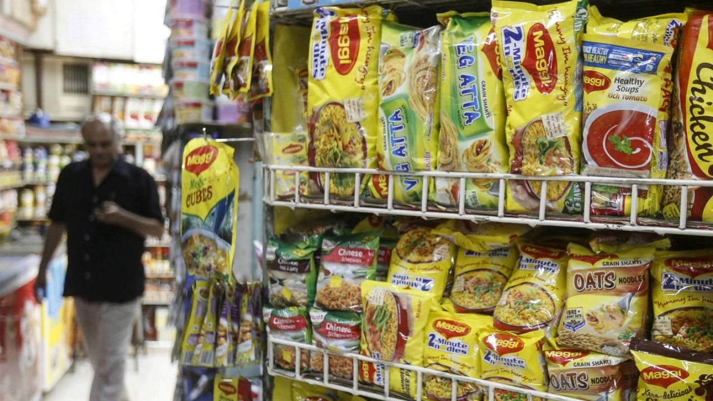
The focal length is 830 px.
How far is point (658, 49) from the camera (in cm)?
216.9
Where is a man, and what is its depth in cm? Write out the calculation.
Location: (103, 248)
Opposite edges: (101, 116), (106, 400)
Size in pixels = √((106 - 101)² + (400 - 116)²) = 284 px
Physical size ≈ 136.3 cm
Depth = focal length × physical size / size in pixels = 830 × 136.3 / 284 = 398.3 cm
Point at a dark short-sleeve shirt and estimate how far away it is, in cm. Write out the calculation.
Location: (103, 241)
Opposite edges: (88, 160), (105, 301)
Size in pixels = √((105 - 88)² + (301 - 160)²) = 142 px
Physical size ≈ 67.3 cm
Depth = focal length × physical size / size in pixels = 830 × 67.3 / 142 = 393.4 cm
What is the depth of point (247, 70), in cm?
253.8
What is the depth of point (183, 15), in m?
3.145
